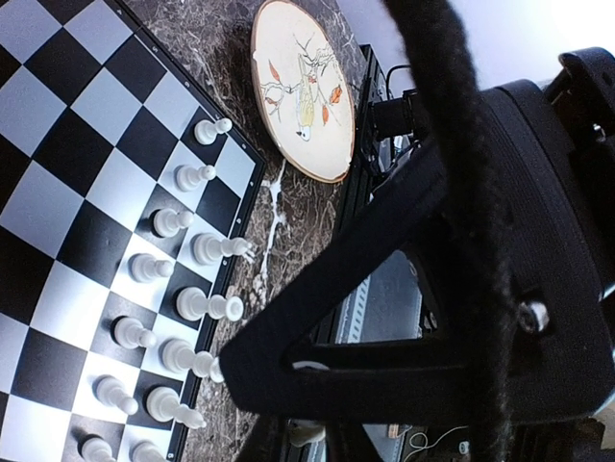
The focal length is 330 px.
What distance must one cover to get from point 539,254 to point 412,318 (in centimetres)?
69.1

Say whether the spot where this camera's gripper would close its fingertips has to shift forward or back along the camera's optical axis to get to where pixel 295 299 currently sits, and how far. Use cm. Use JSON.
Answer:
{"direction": "back", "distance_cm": 2.8}

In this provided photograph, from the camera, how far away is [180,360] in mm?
156

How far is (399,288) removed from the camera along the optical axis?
0.596 m

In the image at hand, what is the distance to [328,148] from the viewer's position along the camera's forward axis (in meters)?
0.356

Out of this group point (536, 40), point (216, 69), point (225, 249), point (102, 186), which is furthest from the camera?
point (536, 40)

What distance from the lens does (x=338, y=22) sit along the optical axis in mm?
469

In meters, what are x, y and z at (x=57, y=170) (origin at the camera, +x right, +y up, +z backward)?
(-0.108, 0.027, -0.118)

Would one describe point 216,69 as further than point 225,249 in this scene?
Yes

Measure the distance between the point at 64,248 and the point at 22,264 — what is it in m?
0.022

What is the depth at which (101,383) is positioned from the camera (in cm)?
12.4

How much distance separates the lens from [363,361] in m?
0.092

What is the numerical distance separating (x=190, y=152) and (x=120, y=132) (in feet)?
0.162

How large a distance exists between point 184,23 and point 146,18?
36 mm

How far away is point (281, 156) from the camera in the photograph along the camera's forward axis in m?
0.302

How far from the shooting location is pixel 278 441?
0.065 m

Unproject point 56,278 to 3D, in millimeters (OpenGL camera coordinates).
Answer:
(-106, -20, -115)

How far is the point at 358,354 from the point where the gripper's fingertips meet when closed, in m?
0.023

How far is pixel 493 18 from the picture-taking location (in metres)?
0.485

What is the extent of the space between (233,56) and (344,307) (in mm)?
297

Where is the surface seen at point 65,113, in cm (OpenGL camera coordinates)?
(-10.9, 5.5, -12.0)

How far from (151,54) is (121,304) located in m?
0.141

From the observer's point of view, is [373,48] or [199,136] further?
[373,48]

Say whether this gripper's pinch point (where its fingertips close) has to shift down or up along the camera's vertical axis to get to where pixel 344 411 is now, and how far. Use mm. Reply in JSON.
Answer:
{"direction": "up", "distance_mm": 18}

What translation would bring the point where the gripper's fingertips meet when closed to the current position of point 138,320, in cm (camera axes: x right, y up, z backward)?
(-8.4, 0.9, -5.7)

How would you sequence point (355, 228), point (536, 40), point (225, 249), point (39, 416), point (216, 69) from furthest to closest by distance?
point (536, 40) → point (216, 69) → point (225, 249) → point (39, 416) → point (355, 228)
